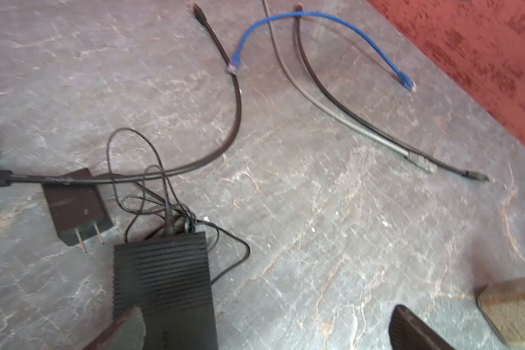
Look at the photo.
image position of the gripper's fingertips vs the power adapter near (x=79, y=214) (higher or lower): lower
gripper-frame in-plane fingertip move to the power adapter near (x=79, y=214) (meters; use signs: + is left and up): 0.146, -0.026
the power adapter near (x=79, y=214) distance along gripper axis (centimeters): 10.6
